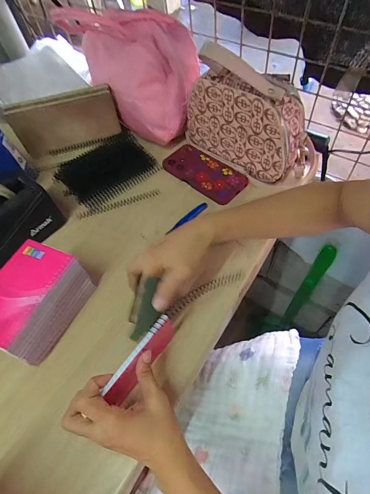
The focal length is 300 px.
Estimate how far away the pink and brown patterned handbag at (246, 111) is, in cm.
51.7
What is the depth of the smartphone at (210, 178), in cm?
57.6
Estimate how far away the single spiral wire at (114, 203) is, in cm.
54.5
